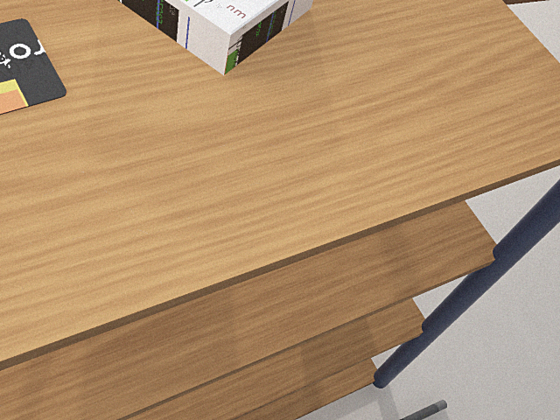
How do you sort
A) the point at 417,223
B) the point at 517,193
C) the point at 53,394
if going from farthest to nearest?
the point at 517,193, the point at 417,223, the point at 53,394

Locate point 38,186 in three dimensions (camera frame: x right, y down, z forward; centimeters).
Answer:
(-9.9, -0.9, 25.7)

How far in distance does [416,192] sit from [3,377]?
240 mm

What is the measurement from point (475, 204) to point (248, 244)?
0.639 meters

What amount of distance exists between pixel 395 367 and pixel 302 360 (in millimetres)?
142

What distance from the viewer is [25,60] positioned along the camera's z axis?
290mm

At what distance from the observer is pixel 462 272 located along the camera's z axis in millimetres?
438

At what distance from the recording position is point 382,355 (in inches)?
27.39

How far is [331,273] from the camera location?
41.8 cm

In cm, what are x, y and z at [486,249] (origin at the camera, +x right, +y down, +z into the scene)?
(14.7, 2.8, 45.3)

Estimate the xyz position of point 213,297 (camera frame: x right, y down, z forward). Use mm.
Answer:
(-41, 54, 392)

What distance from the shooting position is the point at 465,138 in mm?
319

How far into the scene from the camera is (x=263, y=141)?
0.961ft

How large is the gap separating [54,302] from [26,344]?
18 millimetres

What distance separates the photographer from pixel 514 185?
2.859 ft

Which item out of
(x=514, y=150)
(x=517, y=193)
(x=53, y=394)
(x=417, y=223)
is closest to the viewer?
(x=514, y=150)

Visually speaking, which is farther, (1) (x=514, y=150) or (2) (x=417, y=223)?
(2) (x=417, y=223)

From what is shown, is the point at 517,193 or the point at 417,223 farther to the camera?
the point at 517,193

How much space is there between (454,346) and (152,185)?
1.778ft

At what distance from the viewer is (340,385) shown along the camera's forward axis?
659 millimetres

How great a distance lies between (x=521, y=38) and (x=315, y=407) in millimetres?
415

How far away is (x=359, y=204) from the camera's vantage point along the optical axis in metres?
0.284

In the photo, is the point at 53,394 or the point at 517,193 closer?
the point at 53,394
